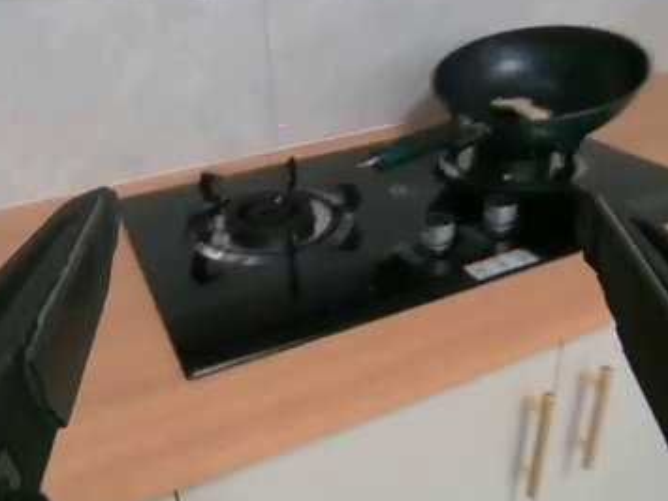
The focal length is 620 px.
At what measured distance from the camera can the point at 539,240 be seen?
28.87 inches

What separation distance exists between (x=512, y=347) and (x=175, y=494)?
32.5 centimetres

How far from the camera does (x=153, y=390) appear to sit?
1.744 feet

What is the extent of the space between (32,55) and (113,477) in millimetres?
608

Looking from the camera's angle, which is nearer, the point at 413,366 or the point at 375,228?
the point at 413,366

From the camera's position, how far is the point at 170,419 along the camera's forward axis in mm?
504

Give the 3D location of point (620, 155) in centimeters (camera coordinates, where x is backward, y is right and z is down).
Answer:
(-91.7, 42.0, -14.1)

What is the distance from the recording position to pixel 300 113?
1.034 meters

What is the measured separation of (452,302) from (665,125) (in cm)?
61.5

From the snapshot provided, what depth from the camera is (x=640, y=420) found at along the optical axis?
2.669 ft

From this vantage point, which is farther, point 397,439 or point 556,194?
point 556,194

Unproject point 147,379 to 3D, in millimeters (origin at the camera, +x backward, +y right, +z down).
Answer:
(-543, -166, 114)

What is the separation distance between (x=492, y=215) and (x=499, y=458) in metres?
0.283

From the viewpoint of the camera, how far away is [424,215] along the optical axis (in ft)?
2.558

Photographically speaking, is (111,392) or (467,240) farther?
(467,240)

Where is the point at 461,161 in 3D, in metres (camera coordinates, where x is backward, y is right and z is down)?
(-0.895, 0.184, -0.130)

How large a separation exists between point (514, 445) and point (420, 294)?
0.680ft

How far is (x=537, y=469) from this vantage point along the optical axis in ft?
2.403

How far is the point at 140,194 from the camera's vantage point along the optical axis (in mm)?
869

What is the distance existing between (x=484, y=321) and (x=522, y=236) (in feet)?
0.568

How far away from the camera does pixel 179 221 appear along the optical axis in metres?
0.797
